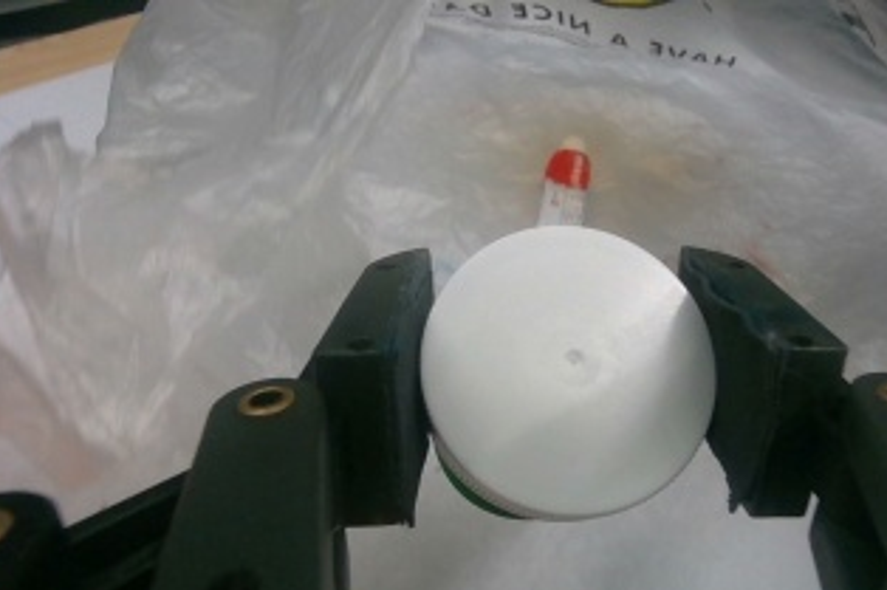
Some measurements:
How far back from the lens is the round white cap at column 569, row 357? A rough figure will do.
95 mm
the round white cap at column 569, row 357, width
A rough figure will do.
45 mm
